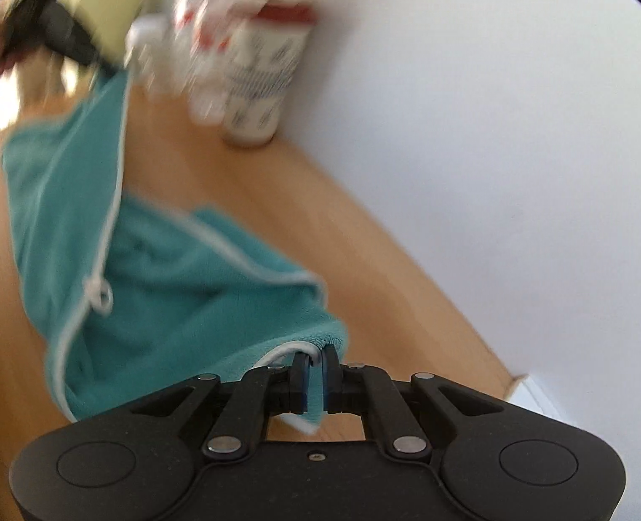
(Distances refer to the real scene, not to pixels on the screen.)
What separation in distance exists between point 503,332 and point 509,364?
0.133 ft

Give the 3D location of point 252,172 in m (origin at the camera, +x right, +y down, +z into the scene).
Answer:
(-0.073, -0.096, 0.321)

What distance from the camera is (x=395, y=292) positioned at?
0.273 metres

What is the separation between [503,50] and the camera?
0.173 metres

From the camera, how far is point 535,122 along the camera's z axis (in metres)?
0.180

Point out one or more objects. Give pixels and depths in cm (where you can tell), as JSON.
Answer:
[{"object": "teal towel", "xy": [161, 285]}, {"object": "wall", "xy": [490, 137], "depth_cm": 21.3}, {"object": "blurred cup", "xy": [262, 82], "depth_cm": 29.6}]

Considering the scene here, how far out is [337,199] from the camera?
1.061 ft

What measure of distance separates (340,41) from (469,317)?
31.4cm

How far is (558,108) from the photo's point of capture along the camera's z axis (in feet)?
0.530

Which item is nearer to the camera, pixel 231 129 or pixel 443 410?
pixel 443 410

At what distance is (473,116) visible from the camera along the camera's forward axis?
0.710ft

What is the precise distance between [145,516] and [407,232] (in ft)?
1.005

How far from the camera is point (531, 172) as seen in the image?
19.7 centimetres

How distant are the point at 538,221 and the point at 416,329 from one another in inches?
5.53

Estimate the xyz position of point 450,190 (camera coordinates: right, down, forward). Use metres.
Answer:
(0.116, -0.064, 0.259)

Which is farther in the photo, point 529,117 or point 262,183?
point 262,183

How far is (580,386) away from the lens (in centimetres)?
20.3

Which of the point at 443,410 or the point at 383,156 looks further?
the point at 383,156
